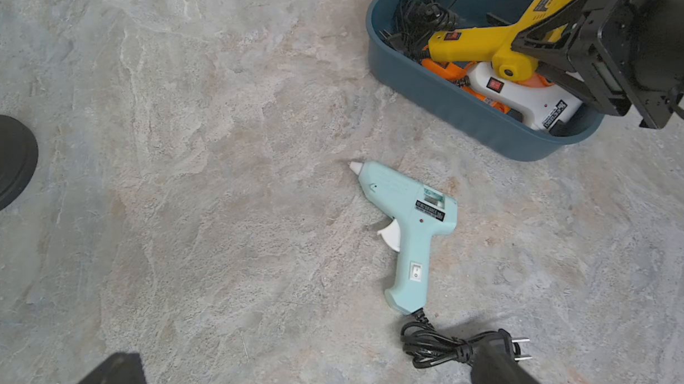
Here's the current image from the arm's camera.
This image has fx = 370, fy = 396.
Question: Approach-axis distance from fingertips to the pale blue glue gun at (421, 209), please. No need to be exact. Spell it out.
Answer: twenty-two centimetres

Question: How far must the fingertips go to be at the yellow glue gun at (480, 44)? No need to be exact. Spell it out.
Answer: thirty-six centimetres

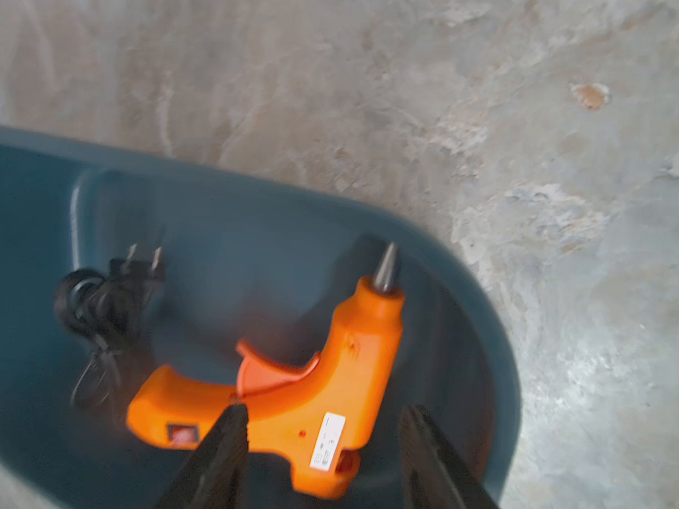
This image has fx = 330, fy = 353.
Question: Approach-axis distance from fingertips to the orange gun, please. No need to be exact. Spell it out.
Answer: three centimetres

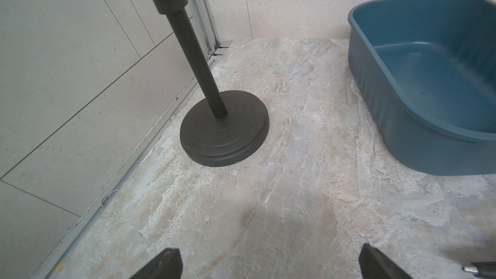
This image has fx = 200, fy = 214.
Question: Approach-axis distance from fingertips to the black round-based stand at (226, 124), please. No need to be exact. Spell it out.
Answer: fifteen centimetres

